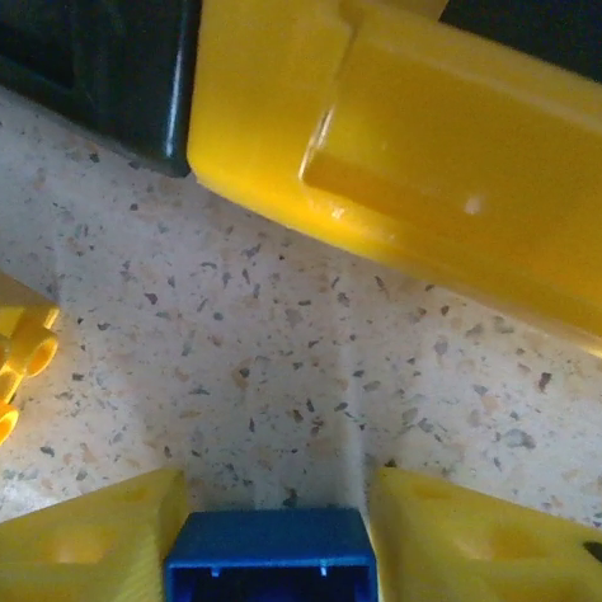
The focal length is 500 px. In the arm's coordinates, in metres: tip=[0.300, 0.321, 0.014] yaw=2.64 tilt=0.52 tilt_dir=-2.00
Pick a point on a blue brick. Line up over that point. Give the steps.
Blue brick: at (268, 559)
Spot straight below the gripper: (277, 494)
Error right in the image ≈ -0.001 m
Error up in the image ≈ -0.005 m
Image right, in the arm's axes = (cos(yaw), sin(yaw)) = (cos(2.64), sin(2.64)) = (-0.877, 0.481)
Image up, in the arm's axes = (-sin(yaw), cos(yaw)) = (-0.481, -0.877)
Move = error right × image right + error up × image up = -0.001 × (-0.877, 0.481) + (-0.005) × (-0.481, -0.877) = (0.003, 0.004) m
New position = tip + move = (0.300, 0.321) + (0.003, 0.004) = (0.303, 0.325) m
Length of the move = √(0.003² + 0.004²) = 0.005 m
Already lined up (within 0.02 m)? 0.005 < 0.02, so yes
